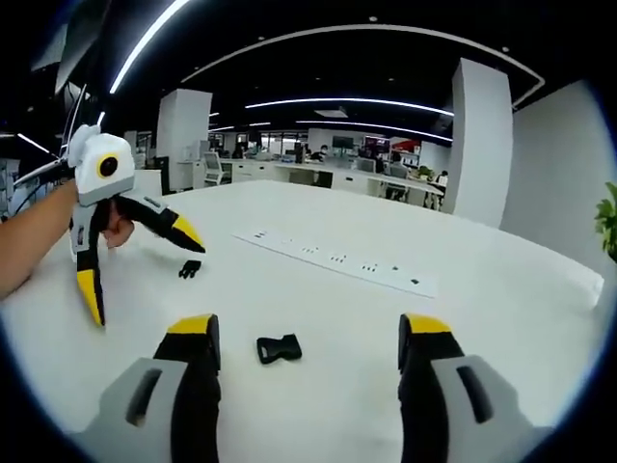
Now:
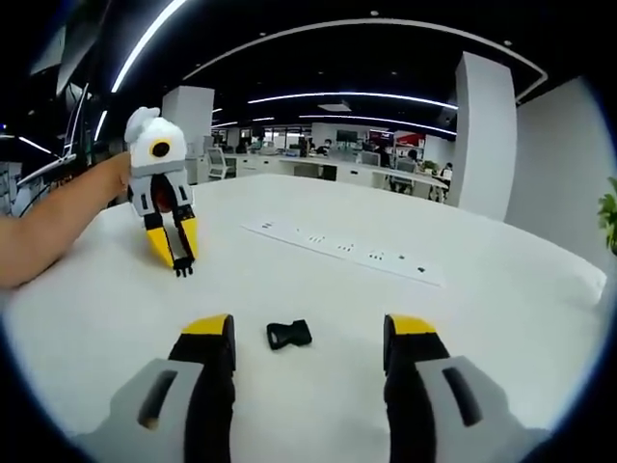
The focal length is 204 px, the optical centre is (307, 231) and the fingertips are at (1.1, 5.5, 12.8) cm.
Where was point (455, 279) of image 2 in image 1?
[449, 290]
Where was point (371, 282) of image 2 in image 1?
[364, 294]
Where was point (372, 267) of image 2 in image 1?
[365, 279]
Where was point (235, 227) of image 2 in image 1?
[228, 236]
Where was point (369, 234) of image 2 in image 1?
[362, 245]
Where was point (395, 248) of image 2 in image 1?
[388, 259]
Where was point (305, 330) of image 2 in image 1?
[295, 344]
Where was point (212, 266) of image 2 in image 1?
[203, 277]
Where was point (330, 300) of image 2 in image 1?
[321, 313]
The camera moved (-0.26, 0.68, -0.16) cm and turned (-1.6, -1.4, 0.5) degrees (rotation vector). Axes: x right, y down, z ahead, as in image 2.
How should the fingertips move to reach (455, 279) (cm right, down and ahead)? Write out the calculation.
In image 1: (449, 290)
Lens distortion: too large to triangulate
Estimated depth: about 19.8 cm
Right of the camera: about 18.2 cm
Down from the camera: about 5.9 cm
From the fingertips = (right, down, depth) - fingertips = (18.2, 5.9, 19.8) - (1.1, 5.5, 12.8) = (17.1, 0.4, 7.0) cm
Would closing now pinch that exact spot? no
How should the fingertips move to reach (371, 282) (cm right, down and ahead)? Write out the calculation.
In image 1: (364, 294)
Lens distortion: small
With the camera's turn undone = (364, 294) rotated by (1.6, 1.4, -0.5) degrees = (369, 288)
Parallax in y = 288 - 282 = 6 px, too small to triangulate
Estimated depth: about 19.9 cm
Right of the camera: about 6.6 cm
Down from the camera: about 5.2 cm
From the fingertips = (right, down, depth) - fingertips = (6.6, 5.2, 19.9) - (1.1, 5.5, 12.8) = (5.5, -0.3, 7.1) cm
Would closing now pinch that exact spot? no
